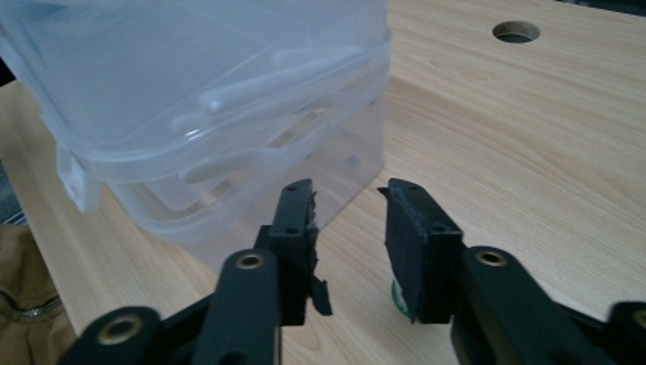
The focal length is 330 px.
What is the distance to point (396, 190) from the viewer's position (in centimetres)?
9.8

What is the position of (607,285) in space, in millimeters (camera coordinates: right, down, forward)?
(179, 65, 206)

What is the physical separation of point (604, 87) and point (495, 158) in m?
0.140

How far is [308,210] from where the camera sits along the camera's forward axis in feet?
0.293

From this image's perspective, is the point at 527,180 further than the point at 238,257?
Yes

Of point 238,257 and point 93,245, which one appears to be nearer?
point 238,257

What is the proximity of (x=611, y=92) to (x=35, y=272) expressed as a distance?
570 millimetres

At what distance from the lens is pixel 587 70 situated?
32.6 centimetres

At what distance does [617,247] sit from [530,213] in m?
0.053

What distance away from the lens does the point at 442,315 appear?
0.253 feet

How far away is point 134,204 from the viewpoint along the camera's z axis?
0.157 meters

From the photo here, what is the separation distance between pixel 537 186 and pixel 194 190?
24.9 cm

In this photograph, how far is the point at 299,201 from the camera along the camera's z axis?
9.2 centimetres

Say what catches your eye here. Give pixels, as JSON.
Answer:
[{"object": "jar", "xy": [396, 295]}]

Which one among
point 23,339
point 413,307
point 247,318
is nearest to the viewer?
point 247,318

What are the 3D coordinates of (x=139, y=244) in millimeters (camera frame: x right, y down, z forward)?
(-158, 53, 283)

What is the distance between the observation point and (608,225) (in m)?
0.229

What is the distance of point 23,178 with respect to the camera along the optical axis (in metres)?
0.365
